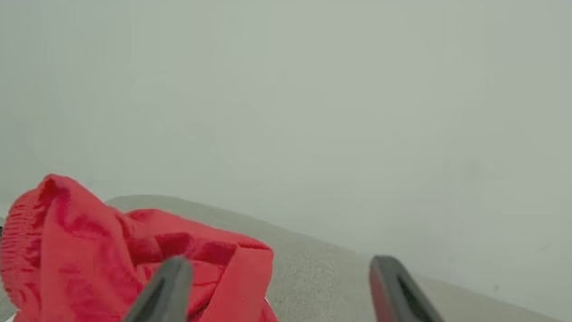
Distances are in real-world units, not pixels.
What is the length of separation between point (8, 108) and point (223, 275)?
2.386 feet

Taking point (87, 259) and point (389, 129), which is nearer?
point (87, 259)

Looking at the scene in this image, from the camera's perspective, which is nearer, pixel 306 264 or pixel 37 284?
pixel 37 284

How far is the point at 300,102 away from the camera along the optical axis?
27.28 inches

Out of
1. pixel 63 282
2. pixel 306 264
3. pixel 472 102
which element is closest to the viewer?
pixel 63 282

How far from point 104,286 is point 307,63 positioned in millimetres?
539

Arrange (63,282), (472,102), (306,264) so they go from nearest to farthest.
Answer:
(63,282) < (306,264) < (472,102)

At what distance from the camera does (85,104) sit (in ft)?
2.452

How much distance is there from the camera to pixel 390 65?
660 millimetres

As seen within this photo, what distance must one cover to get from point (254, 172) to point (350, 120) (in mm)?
173

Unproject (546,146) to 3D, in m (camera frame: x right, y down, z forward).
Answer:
(0.369, -0.020, 0.657)

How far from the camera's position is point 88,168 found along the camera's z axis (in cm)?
78.1

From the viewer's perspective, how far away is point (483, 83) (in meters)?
0.649

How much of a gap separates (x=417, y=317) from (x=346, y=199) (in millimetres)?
643

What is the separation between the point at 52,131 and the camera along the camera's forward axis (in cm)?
77.3

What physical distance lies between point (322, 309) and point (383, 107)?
1.328 feet

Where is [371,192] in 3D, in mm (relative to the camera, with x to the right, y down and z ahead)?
(133, 50, 711)

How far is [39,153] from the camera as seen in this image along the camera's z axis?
2.590 ft

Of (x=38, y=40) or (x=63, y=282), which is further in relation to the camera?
(x=38, y=40)

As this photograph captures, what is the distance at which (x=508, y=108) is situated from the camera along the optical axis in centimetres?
65.2

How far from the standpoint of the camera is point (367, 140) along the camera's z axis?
2.267 feet

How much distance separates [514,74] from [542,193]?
0.183 m

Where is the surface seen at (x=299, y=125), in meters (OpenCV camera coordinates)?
(0.020, -0.053, 0.702)
